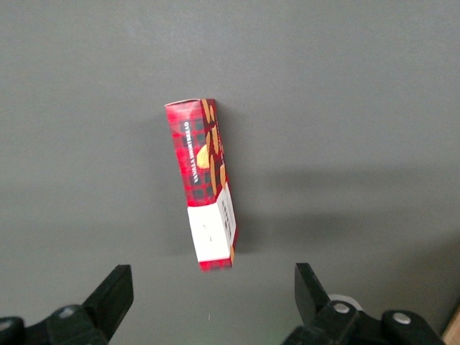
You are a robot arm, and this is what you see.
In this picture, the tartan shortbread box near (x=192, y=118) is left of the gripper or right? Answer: Left
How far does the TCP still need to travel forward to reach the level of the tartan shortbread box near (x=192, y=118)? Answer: 16.0 cm
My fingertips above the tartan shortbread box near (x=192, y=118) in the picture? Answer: No
